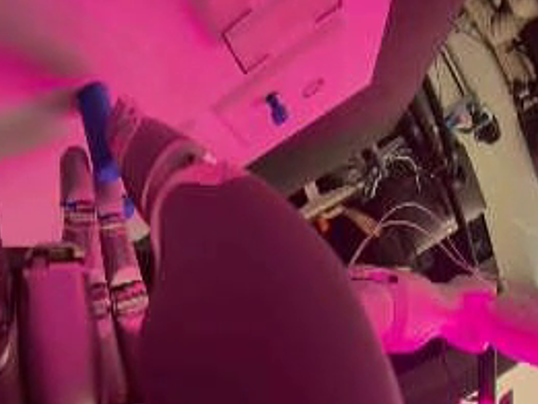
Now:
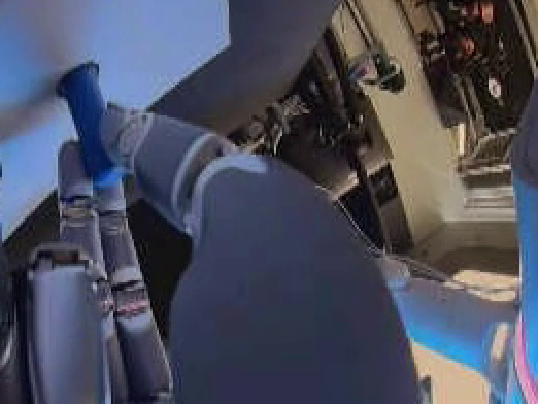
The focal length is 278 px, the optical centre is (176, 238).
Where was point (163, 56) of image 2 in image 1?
[341, 85]
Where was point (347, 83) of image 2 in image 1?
[443, 130]
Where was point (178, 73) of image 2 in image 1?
[341, 97]
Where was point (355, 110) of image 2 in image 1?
[450, 149]
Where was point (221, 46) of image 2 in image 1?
[365, 84]
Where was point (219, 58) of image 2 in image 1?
[361, 92]
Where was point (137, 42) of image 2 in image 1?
[336, 74]
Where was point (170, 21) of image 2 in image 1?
[351, 65]
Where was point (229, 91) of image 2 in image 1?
[357, 120]
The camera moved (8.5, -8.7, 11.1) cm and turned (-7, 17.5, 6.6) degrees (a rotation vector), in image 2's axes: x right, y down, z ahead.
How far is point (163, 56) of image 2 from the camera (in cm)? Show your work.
In image 1: (341, 85)
Lens distortion: too large to triangulate
Depth by eye ≈ 15.6 cm
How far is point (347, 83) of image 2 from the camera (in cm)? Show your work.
In image 1: (443, 130)
Lens distortion: too large to triangulate
Depth by eye ≈ 49.9 cm
